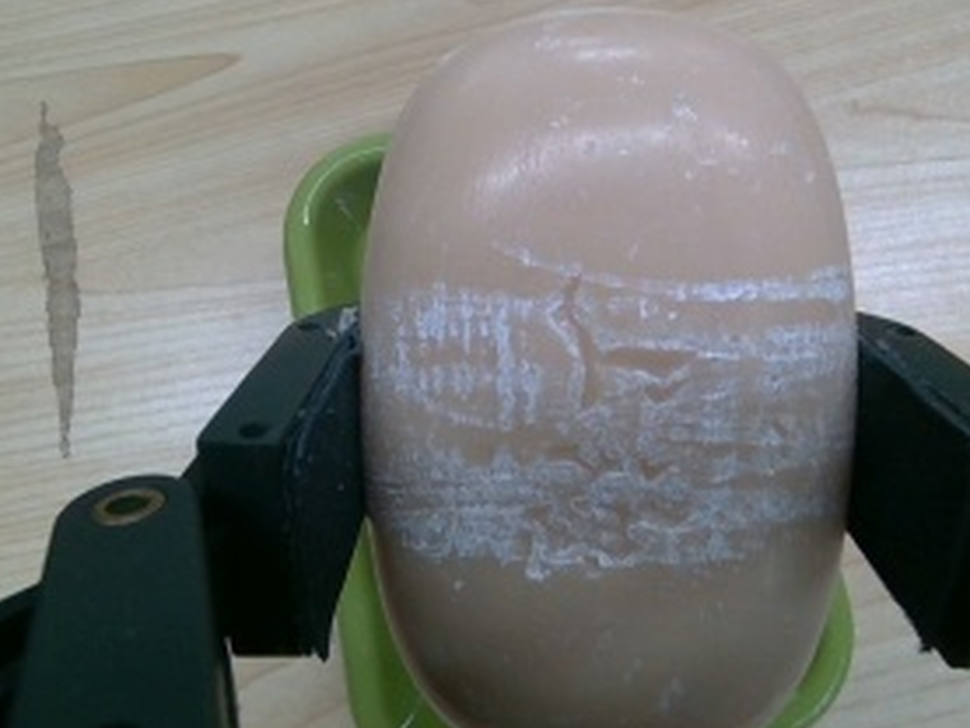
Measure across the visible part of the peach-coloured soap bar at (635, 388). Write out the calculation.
True size: about 5.1 cm
Edges: (365, 388), (852, 388)
Size in the image = 852 - 365 = 487 px
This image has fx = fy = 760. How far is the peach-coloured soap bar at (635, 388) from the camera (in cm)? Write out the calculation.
Depth = focal length * true size / size in the image = 760 * 5.1 / 487 = 8.0 cm
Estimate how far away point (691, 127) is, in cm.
7.5
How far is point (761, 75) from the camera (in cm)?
8.1
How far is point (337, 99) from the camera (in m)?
0.197
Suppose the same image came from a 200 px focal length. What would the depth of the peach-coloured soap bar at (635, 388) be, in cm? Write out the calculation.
Depth = focal length * true size / size in the image = 200 * 5.1 / 487 = 2.1 cm
